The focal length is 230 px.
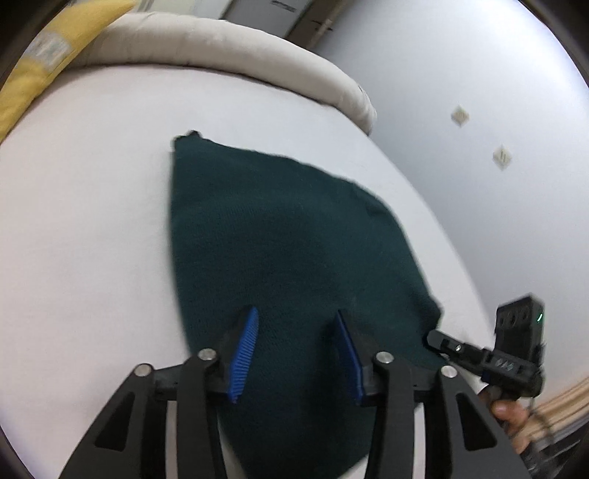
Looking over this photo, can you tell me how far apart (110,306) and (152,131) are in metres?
0.21

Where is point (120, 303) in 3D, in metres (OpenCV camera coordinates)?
(-0.108, 0.031, 0.107)

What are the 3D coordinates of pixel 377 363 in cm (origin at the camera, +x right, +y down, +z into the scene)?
(3.2, 4.2, 7.4)

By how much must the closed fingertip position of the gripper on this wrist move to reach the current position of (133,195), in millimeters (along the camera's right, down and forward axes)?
(-134, -83, 18)

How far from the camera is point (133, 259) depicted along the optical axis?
0.12m

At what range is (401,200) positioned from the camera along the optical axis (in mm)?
387

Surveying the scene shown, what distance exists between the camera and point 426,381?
66 millimetres

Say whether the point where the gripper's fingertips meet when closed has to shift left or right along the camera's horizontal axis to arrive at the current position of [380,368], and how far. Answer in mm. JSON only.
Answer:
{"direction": "right", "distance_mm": 33}

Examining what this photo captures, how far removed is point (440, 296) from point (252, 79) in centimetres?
63.2

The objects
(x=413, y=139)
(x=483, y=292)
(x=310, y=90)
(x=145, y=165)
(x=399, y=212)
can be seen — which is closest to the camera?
(x=145, y=165)

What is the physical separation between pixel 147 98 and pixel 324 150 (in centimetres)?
31.1

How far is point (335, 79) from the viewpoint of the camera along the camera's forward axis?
0.50 m

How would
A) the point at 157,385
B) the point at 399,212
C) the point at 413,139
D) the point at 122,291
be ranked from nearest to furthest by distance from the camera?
the point at 157,385, the point at 122,291, the point at 399,212, the point at 413,139

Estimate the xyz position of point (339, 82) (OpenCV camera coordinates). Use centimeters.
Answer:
(13.5, -50.2, 51.0)

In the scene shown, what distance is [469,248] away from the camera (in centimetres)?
90.3

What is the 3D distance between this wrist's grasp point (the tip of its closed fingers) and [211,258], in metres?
0.06

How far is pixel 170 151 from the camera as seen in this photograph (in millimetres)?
194

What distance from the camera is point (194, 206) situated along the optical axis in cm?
14.5

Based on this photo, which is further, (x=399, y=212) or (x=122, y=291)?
(x=399, y=212)

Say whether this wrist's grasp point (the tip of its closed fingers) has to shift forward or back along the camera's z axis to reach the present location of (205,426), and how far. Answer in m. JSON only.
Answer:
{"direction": "back", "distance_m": 0.084}

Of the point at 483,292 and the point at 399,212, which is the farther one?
the point at 483,292

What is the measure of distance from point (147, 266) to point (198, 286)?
0.04 meters

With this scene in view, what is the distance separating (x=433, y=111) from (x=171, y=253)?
1.41 metres

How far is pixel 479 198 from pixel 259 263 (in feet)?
3.96

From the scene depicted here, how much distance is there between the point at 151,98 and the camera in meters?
0.23

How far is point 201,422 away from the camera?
0.156 ft

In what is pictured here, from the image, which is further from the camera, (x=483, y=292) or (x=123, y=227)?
(x=483, y=292)
